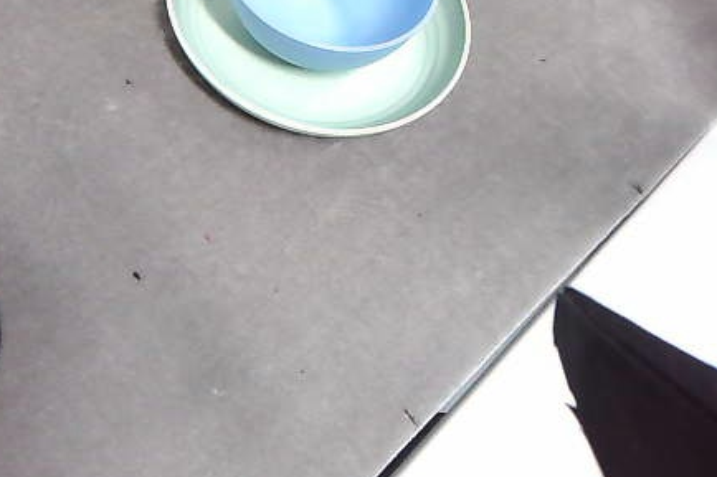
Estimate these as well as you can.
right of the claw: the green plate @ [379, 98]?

yes

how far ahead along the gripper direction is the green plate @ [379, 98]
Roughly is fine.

~35 centimetres

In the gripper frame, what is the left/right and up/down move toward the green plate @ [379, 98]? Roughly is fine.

right 6 centimetres, then down 8 centimetres

